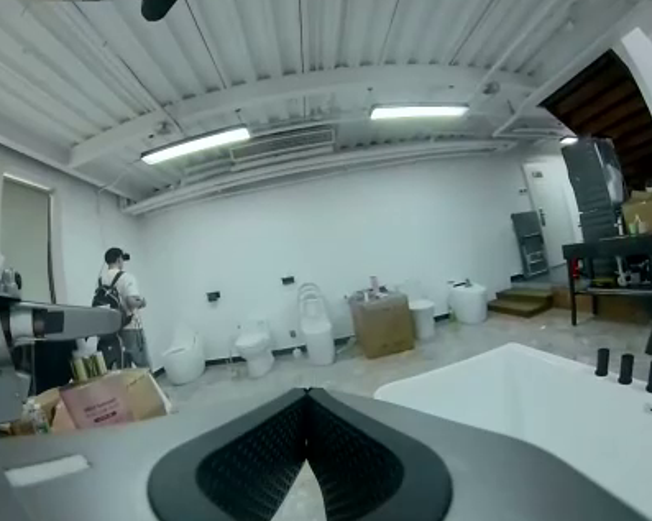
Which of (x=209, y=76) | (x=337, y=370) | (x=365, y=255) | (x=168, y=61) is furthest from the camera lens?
(x=365, y=255)

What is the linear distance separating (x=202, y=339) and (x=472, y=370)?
3341 mm

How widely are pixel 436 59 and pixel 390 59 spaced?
0.486 metres

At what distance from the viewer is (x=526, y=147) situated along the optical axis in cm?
383.4

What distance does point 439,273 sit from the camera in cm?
351.8

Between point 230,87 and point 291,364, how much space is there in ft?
9.996

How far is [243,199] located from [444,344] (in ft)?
10.557

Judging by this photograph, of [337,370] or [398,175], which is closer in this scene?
[337,370]

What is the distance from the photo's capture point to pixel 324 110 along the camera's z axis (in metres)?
2.578

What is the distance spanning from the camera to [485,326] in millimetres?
2806

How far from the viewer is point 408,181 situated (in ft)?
11.790

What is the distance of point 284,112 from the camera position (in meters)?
2.469

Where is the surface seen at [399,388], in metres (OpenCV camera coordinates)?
(0.296, 0.502, 0.891)

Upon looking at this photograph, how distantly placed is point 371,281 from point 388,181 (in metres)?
1.540

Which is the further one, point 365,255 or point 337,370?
point 365,255

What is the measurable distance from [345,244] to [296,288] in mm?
924

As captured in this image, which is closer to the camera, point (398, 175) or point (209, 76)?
point (209, 76)

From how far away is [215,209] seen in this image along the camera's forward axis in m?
3.375

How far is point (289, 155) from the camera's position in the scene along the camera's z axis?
114.84 inches

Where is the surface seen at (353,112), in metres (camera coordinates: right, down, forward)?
(0.338, -1.725, 2.663)

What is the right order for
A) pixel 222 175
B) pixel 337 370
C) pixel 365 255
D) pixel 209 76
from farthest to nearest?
pixel 365 255 > pixel 222 175 > pixel 337 370 > pixel 209 76

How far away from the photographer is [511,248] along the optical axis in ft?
11.910

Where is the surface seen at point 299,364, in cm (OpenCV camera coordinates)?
(-31.4, 126.6, 286.7)
